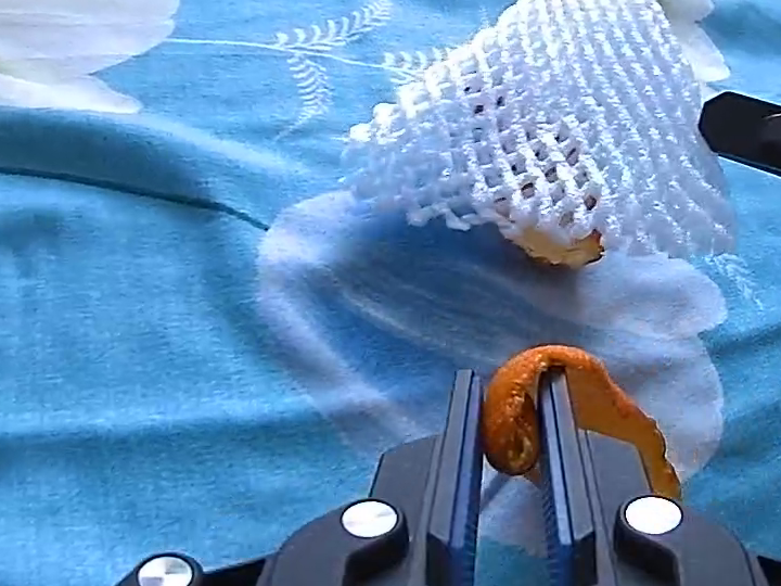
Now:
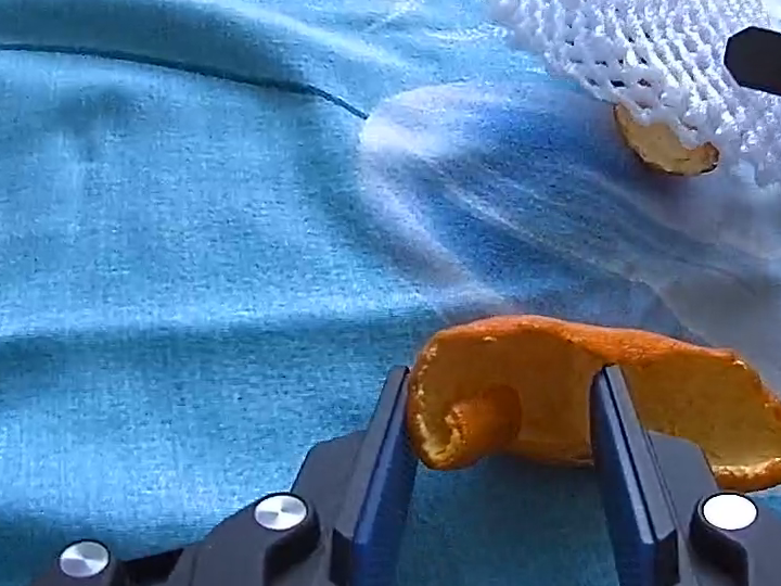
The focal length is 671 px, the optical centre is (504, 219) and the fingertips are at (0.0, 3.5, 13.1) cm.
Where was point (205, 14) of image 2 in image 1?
[125, 134]
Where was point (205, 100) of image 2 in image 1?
[125, 218]
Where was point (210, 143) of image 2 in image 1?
[129, 260]
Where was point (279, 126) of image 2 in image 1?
[189, 241]
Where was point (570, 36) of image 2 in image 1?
[468, 131]
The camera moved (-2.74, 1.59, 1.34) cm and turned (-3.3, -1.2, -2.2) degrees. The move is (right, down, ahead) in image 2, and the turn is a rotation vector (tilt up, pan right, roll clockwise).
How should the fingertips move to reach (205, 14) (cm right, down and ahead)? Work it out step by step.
Same point in image 1: (125, 134)
Lens distortion: too large to triangulate
Estimated depth ≈ 16.5 cm
Right of the camera ≈ -8.2 cm
Down from the camera ≈ -5.6 cm
Offset = (right, down, depth) − fingertips = (-8.2, -5.6, 16.5) − (0.0, 3.5, 13.1) = (-8.2, -9.1, 3.4) cm
Between the fingers? no
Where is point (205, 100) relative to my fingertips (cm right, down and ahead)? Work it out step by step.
Same point in image 1: (125, 218)
Lens distortion: too large to triangulate
Estimated depth ≈ 15.6 cm
Right of the camera ≈ -7.6 cm
Down from the camera ≈ -3.0 cm
Offset = (right, down, depth) − fingertips = (-7.6, -3.0, 15.6) − (0.0, 3.5, 13.1) = (-7.6, -6.5, 2.5) cm
Between the fingers? no
